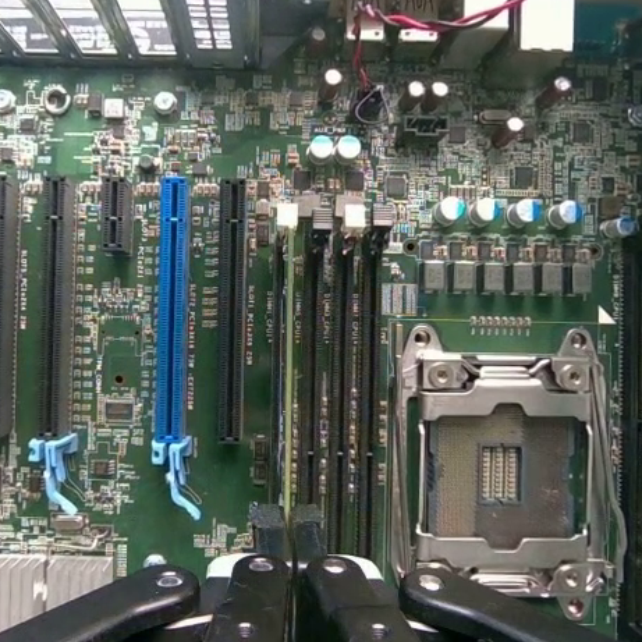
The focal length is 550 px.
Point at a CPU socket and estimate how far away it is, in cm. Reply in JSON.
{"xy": [506, 511], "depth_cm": 19.1}
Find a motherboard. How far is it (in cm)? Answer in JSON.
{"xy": [178, 302], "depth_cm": 18.8}
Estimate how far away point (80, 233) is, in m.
0.196
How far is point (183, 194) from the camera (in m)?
0.187
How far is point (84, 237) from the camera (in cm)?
19.6
